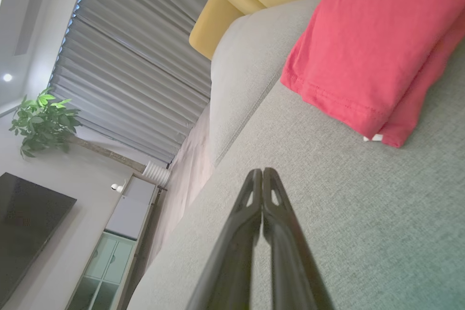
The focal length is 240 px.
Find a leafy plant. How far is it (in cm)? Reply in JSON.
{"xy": [46, 122], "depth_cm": 267.5}
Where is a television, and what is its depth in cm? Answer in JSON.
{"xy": [10, 218], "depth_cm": 200.9}
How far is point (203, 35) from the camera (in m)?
2.520
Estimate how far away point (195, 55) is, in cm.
336.9
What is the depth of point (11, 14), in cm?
236.4
